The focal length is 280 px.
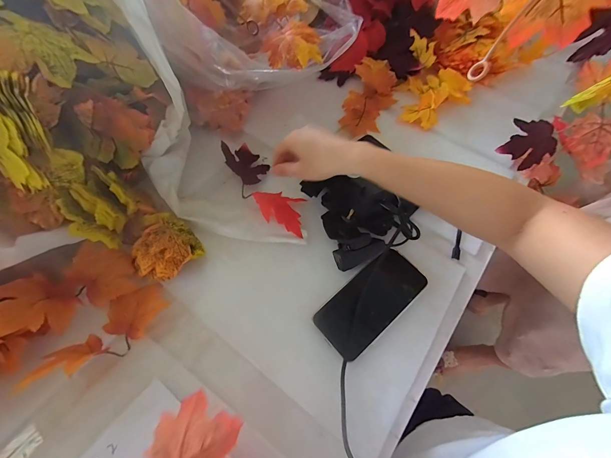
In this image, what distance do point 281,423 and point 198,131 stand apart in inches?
19.11

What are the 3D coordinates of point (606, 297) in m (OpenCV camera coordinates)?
(0.211, 0.048, 0.199)

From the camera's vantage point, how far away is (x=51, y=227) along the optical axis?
13.13 inches

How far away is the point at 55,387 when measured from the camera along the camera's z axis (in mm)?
325

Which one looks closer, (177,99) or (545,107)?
(177,99)

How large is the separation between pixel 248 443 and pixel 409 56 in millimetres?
733

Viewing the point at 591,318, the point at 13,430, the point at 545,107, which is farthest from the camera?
the point at 545,107

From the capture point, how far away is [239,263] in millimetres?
405

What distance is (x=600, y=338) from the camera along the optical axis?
205mm

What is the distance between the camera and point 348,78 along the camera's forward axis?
65.1cm

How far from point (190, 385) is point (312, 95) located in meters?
0.58

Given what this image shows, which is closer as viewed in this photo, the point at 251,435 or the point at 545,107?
the point at 251,435

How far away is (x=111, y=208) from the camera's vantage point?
1.205ft

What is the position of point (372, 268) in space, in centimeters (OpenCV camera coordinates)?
(9.3, 5.5, 39.5)

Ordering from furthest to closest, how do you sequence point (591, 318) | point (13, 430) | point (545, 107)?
point (545, 107)
point (13, 430)
point (591, 318)

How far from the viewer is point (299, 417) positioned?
1.046 ft

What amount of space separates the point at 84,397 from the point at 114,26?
1.491 feet

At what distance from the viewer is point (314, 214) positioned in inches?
17.43

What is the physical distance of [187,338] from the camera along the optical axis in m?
0.36

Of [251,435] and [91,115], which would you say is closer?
[251,435]

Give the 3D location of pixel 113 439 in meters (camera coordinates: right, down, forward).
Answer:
(-0.205, 0.225, 0.304)

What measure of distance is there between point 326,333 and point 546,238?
9.96 inches

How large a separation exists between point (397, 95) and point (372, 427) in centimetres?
60.3
